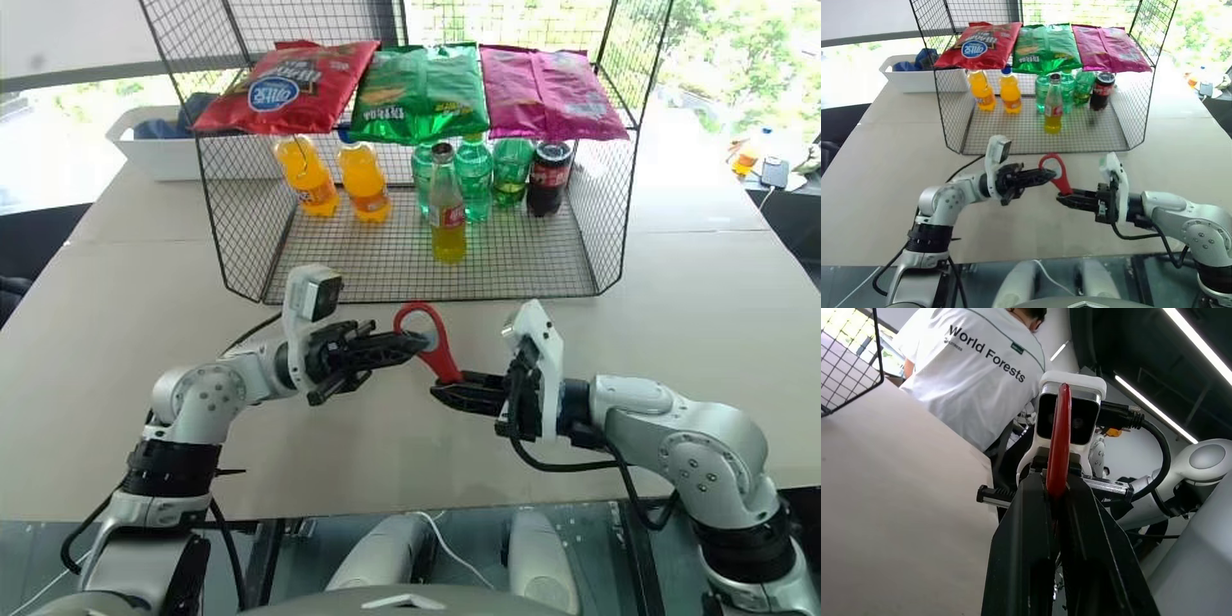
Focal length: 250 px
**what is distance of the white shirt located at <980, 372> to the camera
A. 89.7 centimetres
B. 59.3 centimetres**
A. 89.7 centimetres

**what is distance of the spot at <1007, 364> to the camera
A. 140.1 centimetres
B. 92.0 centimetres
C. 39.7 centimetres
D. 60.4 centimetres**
B. 92.0 centimetres

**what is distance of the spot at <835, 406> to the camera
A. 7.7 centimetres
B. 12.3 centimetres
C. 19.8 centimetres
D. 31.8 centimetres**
D. 31.8 centimetres

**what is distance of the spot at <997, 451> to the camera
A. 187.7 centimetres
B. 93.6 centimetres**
B. 93.6 centimetres

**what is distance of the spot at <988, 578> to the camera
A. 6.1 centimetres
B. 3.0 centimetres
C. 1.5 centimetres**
A. 6.1 centimetres

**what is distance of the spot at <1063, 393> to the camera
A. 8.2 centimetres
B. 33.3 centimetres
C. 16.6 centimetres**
A. 8.2 centimetres

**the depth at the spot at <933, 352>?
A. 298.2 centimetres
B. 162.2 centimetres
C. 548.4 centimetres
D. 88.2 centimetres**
D. 88.2 centimetres

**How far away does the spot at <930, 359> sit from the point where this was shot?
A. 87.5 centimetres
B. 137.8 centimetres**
A. 87.5 centimetres

